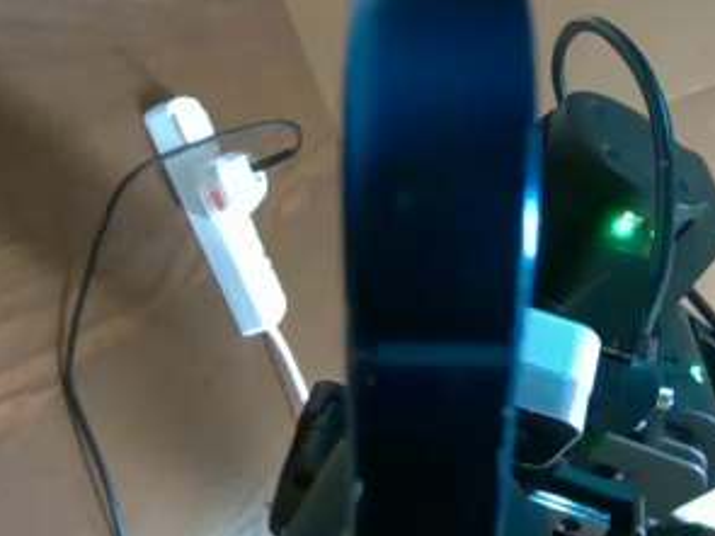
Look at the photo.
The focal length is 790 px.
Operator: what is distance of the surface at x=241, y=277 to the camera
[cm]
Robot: Roughly 67.2 cm.
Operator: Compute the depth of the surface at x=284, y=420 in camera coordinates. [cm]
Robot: Depth: 71.7 cm.
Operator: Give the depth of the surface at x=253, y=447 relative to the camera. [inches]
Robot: Close to 25.7 in.
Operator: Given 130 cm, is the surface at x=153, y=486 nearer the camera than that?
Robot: Yes.
